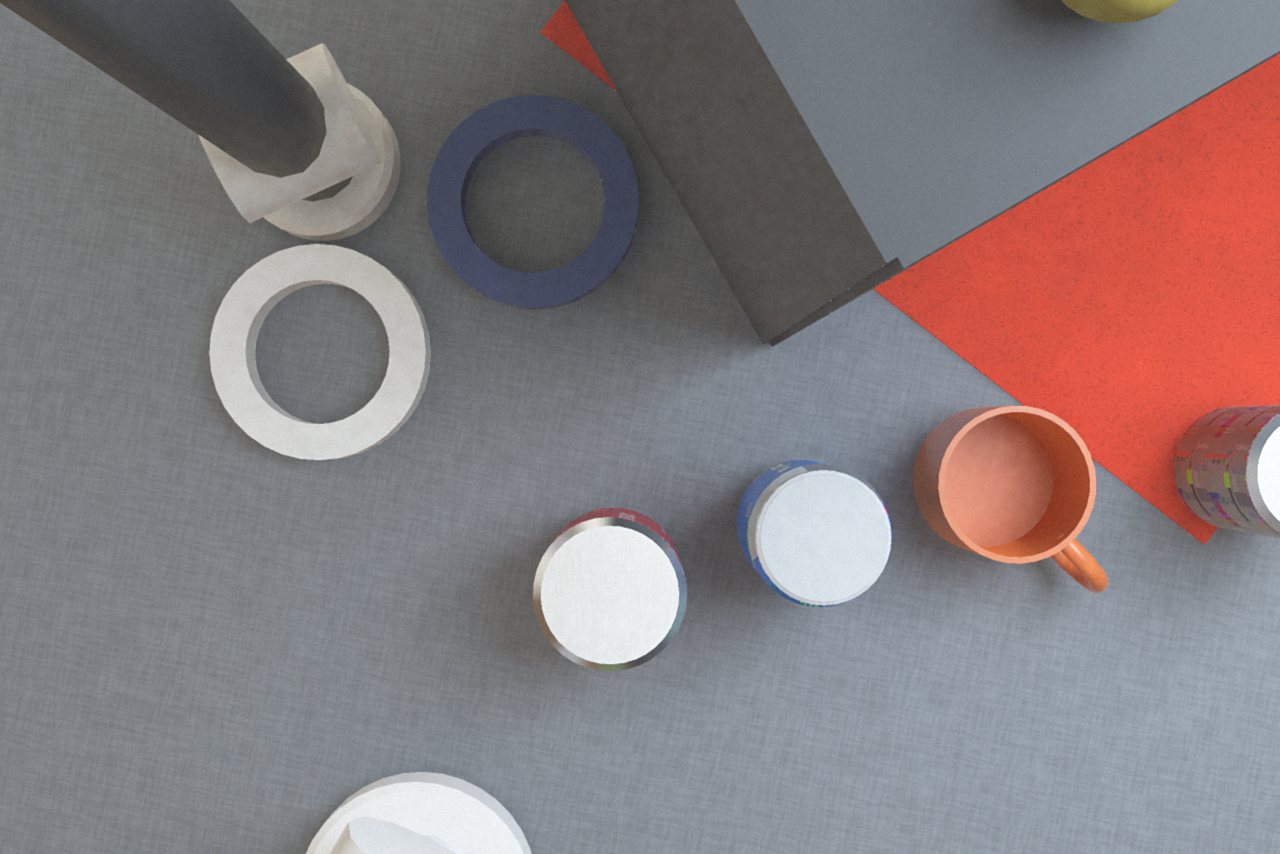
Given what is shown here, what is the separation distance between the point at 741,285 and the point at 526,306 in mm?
119

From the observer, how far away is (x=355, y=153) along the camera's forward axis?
0.837 m

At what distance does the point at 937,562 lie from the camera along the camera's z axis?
95.6 cm

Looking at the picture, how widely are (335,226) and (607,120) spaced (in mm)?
157

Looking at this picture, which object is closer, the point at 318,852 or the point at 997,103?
the point at 997,103

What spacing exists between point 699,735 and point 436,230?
305 millimetres

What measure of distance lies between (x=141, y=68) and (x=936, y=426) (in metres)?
0.506

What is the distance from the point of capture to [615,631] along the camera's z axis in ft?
2.777

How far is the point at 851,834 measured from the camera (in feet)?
3.138

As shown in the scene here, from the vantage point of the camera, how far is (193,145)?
0.956 metres

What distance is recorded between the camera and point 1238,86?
3.129ft

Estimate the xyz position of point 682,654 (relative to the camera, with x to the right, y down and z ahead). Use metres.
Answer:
(0.023, 0.123, 0.956)

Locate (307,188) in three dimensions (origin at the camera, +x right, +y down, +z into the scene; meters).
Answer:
(-0.159, -0.114, 0.846)

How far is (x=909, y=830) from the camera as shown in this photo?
3.138 feet

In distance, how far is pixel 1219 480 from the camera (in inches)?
34.46

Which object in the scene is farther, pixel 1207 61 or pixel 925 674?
pixel 925 674

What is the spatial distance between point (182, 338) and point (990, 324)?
0.436m

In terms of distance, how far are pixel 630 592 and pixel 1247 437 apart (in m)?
0.304

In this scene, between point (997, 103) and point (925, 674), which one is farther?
point (925, 674)

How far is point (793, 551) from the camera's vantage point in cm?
83.0

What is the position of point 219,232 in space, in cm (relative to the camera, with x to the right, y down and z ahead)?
(-22.7, -10.5, 95.6)
